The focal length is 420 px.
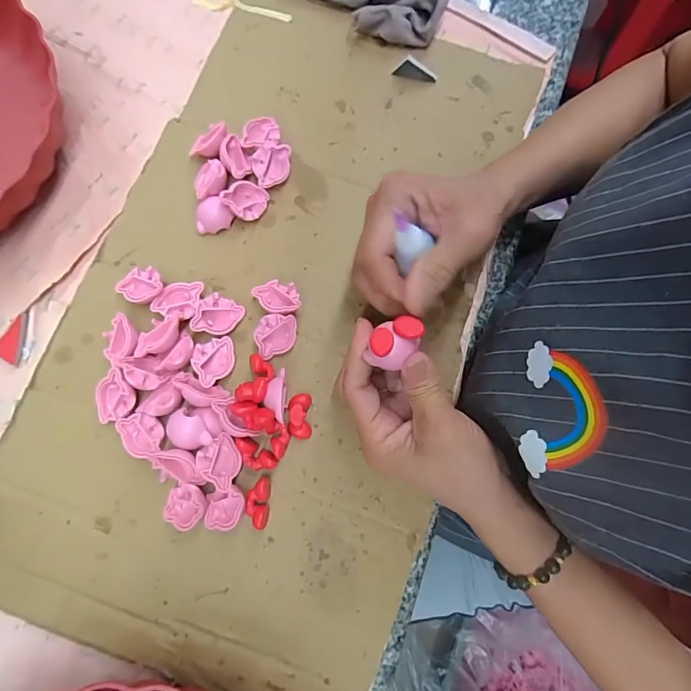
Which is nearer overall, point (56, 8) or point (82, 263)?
point (82, 263)

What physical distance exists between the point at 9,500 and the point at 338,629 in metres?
0.237

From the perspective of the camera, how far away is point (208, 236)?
32.6cm

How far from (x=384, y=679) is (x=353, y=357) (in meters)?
0.211

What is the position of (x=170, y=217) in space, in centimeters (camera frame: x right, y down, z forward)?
(-13.9, -10.0, 32.9)

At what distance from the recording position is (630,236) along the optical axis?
0.627 feet

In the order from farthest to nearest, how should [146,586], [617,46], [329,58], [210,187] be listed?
[617,46]
[329,58]
[210,187]
[146,586]

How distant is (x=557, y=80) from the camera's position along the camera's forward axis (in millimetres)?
391

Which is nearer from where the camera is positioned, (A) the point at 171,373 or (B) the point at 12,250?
(A) the point at 171,373

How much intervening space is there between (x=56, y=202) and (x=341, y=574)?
35.6cm

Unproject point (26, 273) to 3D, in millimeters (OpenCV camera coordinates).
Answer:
(-245, -55, 316)

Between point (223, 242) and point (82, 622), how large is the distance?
0.276 m

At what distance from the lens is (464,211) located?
236mm

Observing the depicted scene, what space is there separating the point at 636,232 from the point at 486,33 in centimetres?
31.5

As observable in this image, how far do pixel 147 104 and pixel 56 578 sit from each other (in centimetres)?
37.0

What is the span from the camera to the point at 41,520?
0.271m

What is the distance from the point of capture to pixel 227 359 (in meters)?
0.296

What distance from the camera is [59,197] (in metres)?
0.333

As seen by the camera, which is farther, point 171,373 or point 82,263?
point 82,263

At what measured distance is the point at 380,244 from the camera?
24.2 centimetres

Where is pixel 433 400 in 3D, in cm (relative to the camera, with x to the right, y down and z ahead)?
(5.0, 3.2, 23.7)

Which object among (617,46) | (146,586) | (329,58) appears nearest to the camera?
(146,586)

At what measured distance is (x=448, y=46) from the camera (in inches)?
15.14
